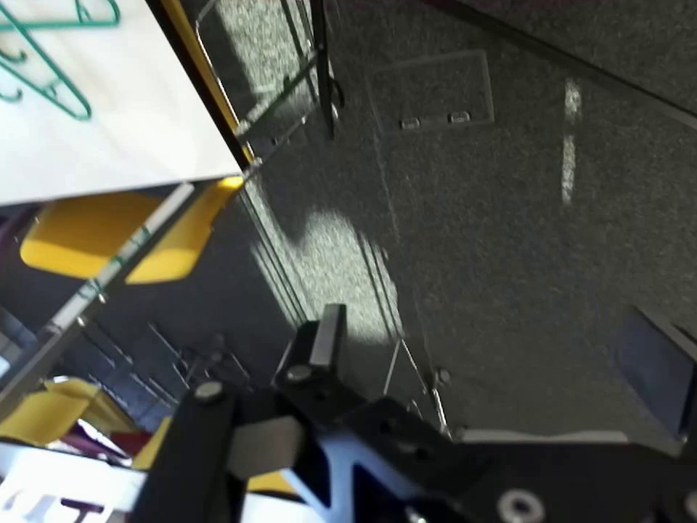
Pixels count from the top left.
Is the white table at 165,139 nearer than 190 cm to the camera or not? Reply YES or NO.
YES.
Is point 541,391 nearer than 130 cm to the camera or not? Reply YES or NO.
NO.
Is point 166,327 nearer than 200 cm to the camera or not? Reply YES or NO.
NO.
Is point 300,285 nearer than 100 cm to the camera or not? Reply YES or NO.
NO.
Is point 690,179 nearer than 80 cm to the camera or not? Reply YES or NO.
NO.
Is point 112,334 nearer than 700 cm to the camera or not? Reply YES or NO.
YES.
